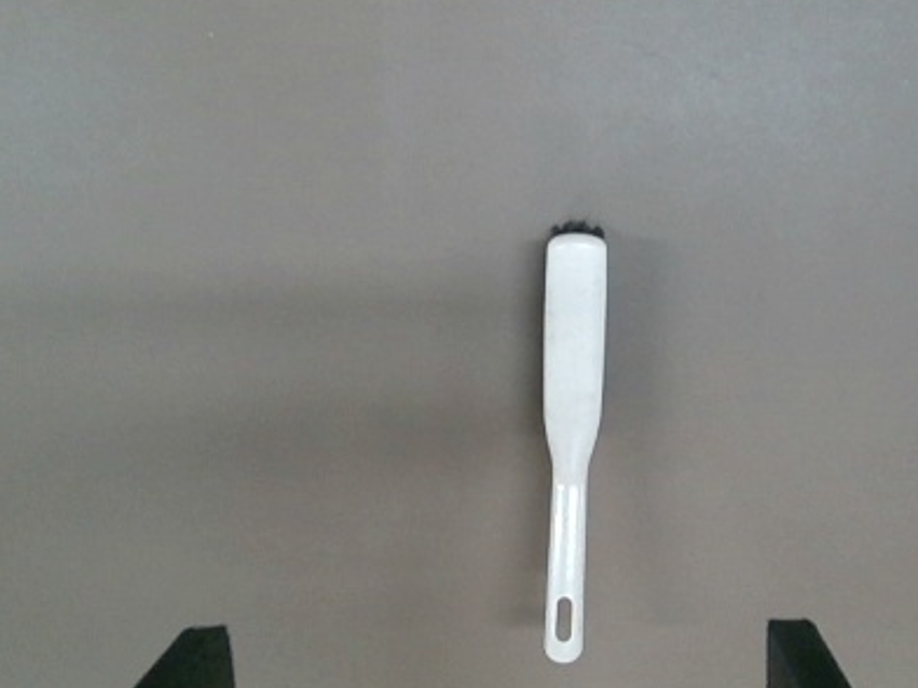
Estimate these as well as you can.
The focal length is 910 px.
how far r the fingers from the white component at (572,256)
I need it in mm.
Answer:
~427 mm
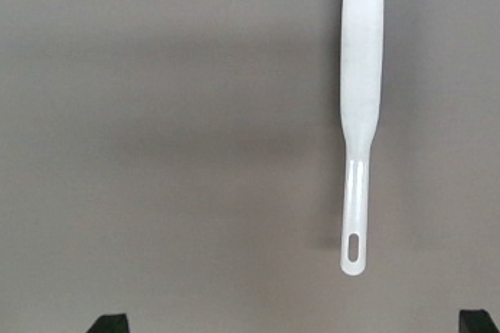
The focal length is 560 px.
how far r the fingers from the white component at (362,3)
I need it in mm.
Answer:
~389 mm
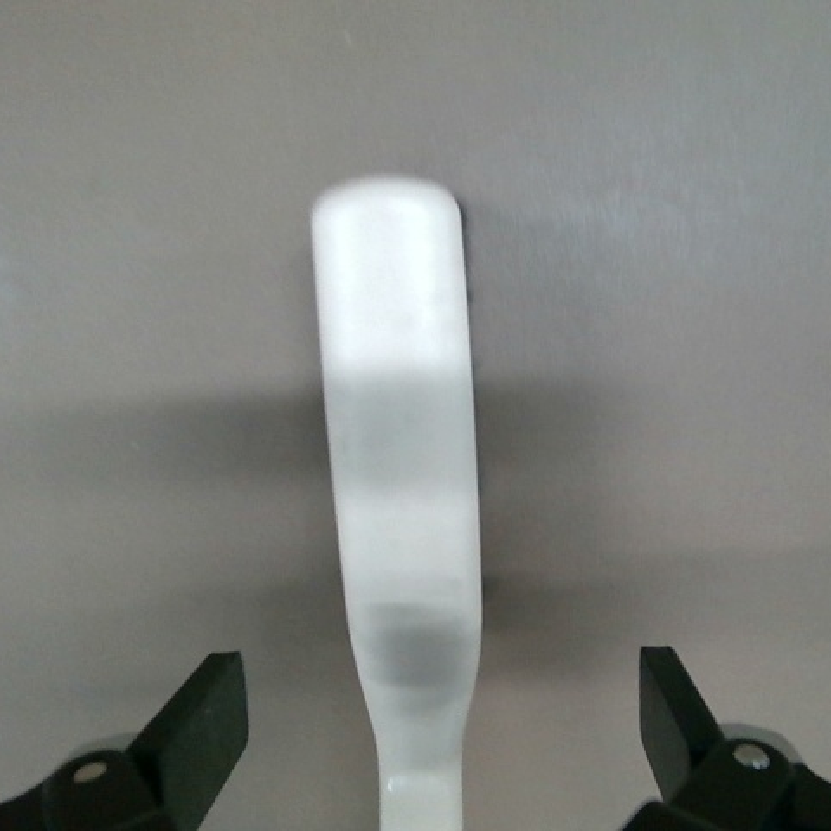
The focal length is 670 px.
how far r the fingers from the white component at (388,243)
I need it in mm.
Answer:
~104 mm
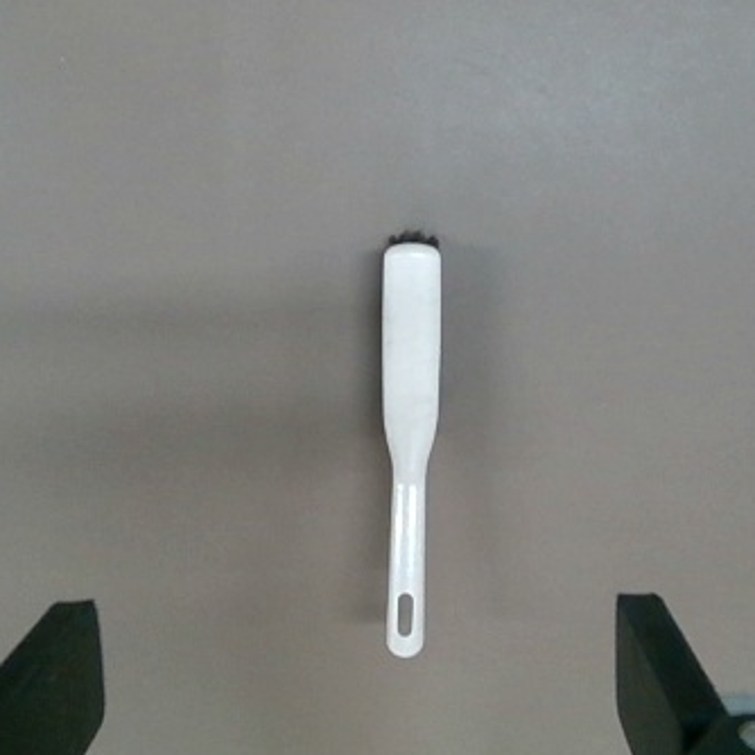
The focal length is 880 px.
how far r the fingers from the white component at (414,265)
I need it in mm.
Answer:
~430 mm
